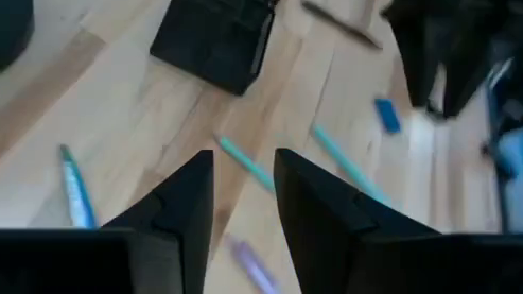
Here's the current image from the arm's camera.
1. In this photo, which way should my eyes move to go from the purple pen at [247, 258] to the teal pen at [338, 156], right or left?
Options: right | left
right
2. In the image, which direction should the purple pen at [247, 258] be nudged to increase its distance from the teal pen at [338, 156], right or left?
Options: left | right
left
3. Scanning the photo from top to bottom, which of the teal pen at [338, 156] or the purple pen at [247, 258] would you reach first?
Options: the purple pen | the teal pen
the teal pen
